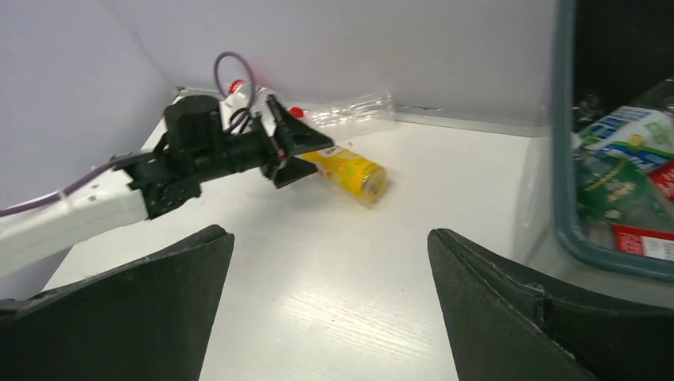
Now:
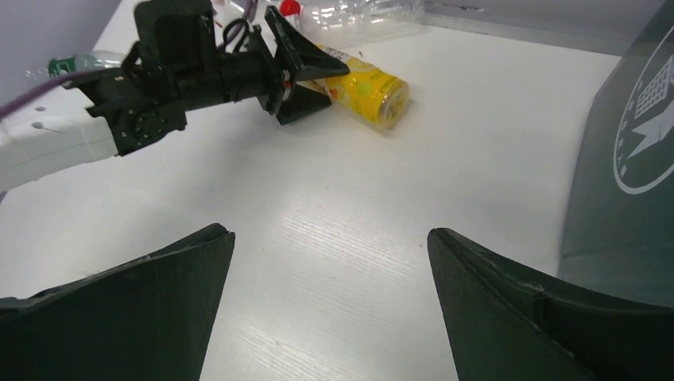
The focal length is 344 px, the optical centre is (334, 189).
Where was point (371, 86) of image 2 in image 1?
[355, 170]
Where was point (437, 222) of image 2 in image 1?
[414, 273]
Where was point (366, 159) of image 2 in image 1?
[356, 225]
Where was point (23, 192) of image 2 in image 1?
[73, 263]
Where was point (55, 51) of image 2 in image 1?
[111, 151]
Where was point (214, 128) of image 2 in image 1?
[234, 205]
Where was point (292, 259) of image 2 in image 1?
[297, 309]
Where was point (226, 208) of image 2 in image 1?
[243, 269]
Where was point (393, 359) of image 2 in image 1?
out of view
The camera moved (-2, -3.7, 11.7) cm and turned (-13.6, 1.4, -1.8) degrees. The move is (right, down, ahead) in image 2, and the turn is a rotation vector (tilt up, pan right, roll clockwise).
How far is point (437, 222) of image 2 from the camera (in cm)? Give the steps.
In image 1: (414, 273)
Lens distortion: small
With the camera's turn undone = (414, 273) rotated by (13.6, -1.4, 1.8) degrees = (402, 192)
Shift in x = 402 - 437 = -35 px
Pixels from centre = 402 - 334 = 68 px
Depth = (focal length × move right - pixels from centre × move ahead) / shift = (344 × (-2) - 68 × 11.7) / (-35) = (-688 - 795.6) / (-35) = -1483.6 / (-35) = 42.4 cm
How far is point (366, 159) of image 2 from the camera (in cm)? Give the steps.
In image 1: (356, 225)
Lens distortion: small
With the camera's turn undone = (356, 225) rotated by (13.6, -1.4, 1.8) degrees = (348, 144)
Shift in x = 348 - 366 = -18 px
Pixels from centre = 348 - 334 = 14 px
Depth = (focal length × move right - pixels from centre × move ahead) / shift = (344 × (-2) - 14 × 11.7) / (-18) = (-688 - 163.8) / (-18) = -851.8 / (-18) = 47.3 cm
